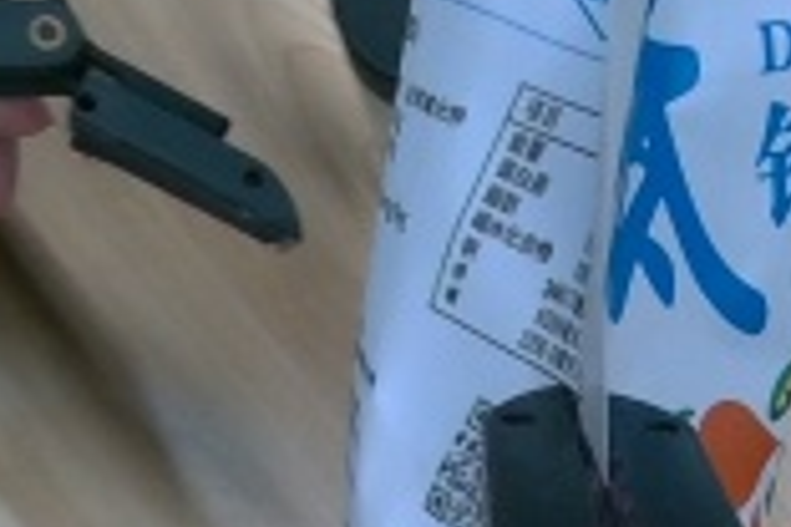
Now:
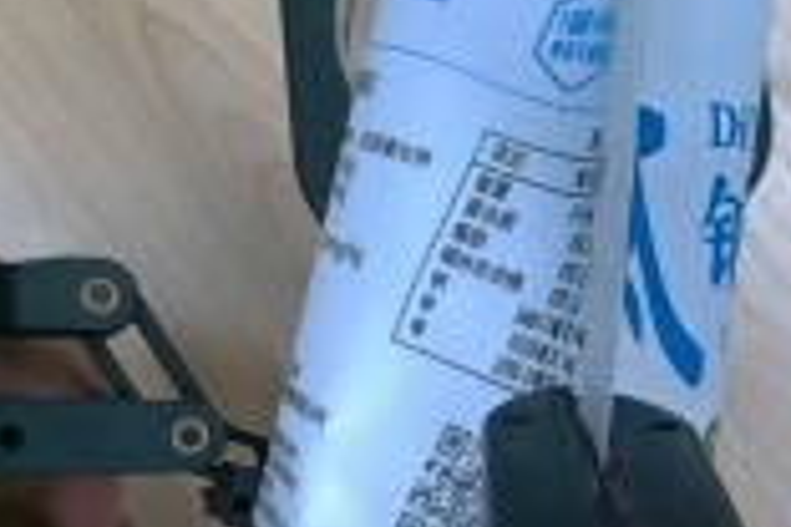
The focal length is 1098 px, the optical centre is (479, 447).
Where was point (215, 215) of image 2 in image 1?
[244, 96]
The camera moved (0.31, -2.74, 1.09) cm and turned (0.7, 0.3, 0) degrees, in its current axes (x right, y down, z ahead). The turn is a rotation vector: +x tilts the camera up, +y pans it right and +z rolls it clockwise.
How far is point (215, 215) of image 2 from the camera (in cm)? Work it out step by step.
Same point in image 1: (244, 96)
Lens distortion: small
Corrected for the turn = (244, 96) rotated by (-0.7, -0.3, 0) degrees = (239, 110)
Disparity in y = 110 - 215 = -105 px
Pixels from centre = 110 - 447 = -337 px
Depth = (focal length · move down - pixels from centre · move ahead) / disparity = (1098 · (-2.74) - (-337) · 1.09) / (-105) = (-3008.52 - (-367.33)) / (-105) = -2641.19 / (-105) = 25.2 cm
